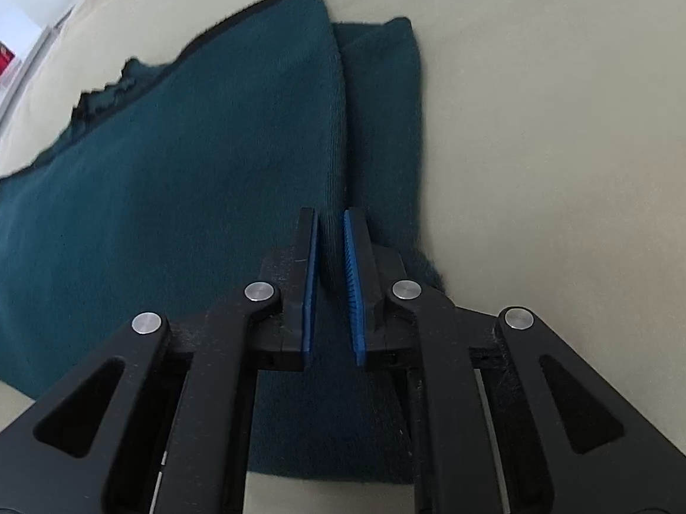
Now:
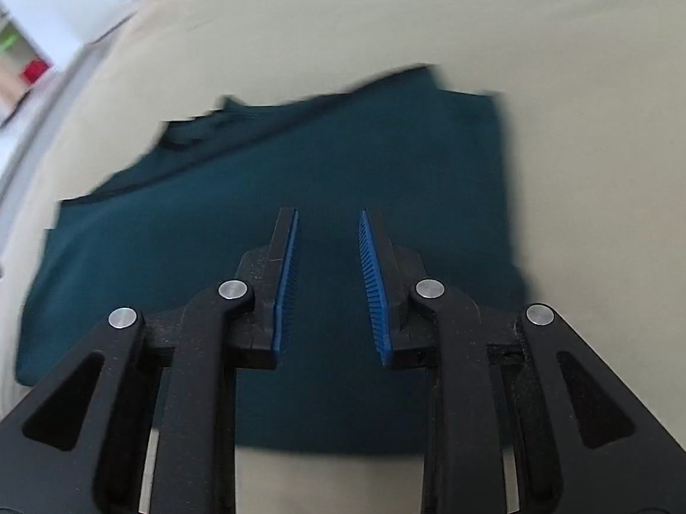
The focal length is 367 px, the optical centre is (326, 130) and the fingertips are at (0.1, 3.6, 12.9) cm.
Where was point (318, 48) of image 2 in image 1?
out of view
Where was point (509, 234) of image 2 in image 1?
[417, 193]
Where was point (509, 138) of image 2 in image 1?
[417, 75]
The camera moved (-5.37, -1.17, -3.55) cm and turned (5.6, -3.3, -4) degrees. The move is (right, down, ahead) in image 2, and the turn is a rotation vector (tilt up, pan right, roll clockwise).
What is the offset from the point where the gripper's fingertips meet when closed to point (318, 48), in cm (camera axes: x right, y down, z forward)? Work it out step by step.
Same point in image 1: out of view, so can't triangulate
Estimated depth ≈ 35.5 cm
Right of the camera ≈ -0.8 cm
Down from the camera ≈ -8.1 cm
Offset = (right, down, depth) − fingertips = (-0.8, -8.1, 35.5) − (0.1, 3.6, 12.9) = (-0.9, -11.7, 22.6) cm
Between the fingers? no
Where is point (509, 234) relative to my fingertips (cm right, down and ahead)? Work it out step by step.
Same point in image 1: (417, 193)
Lens distortion: too large to triangulate
Estimated depth ≈ 16.3 cm
Right of the camera ≈ 9.2 cm
Down from the camera ≈ 5.2 cm
Offset = (right, down, depth) − fingertips = (9.2, 5.2, 16.3) − (0.1, 3.6, 12.9) = (9.1, 1.6, 3.4) cm
Between the fingers? no
